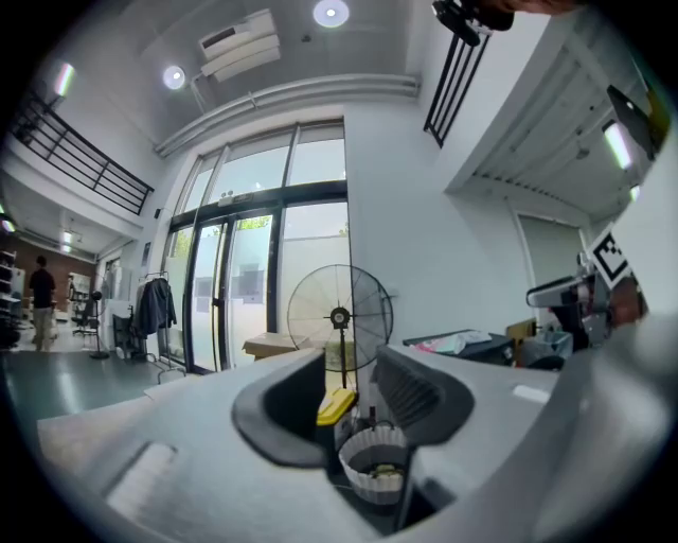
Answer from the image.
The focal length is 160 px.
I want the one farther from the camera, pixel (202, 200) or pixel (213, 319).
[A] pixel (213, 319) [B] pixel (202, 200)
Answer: B
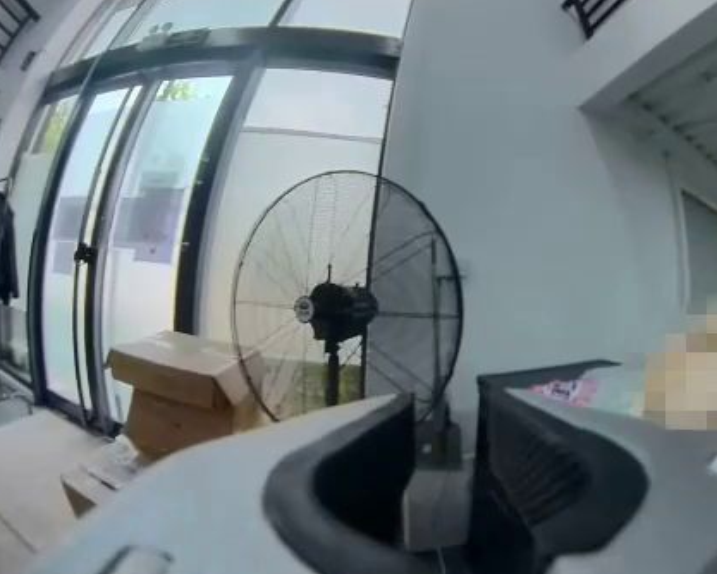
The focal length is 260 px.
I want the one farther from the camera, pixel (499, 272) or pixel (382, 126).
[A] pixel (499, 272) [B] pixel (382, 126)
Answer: B
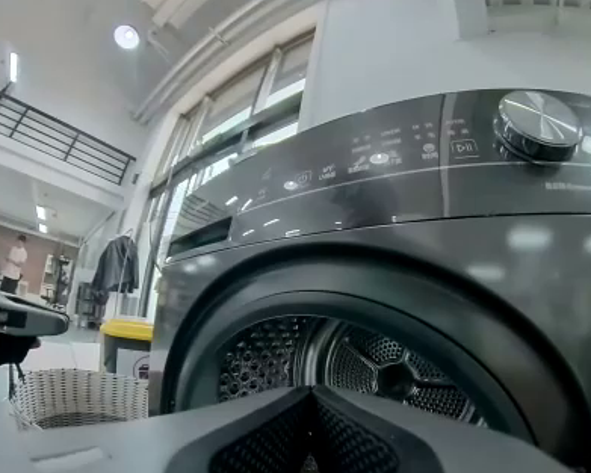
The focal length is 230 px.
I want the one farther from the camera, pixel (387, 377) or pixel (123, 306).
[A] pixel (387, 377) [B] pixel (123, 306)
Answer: B
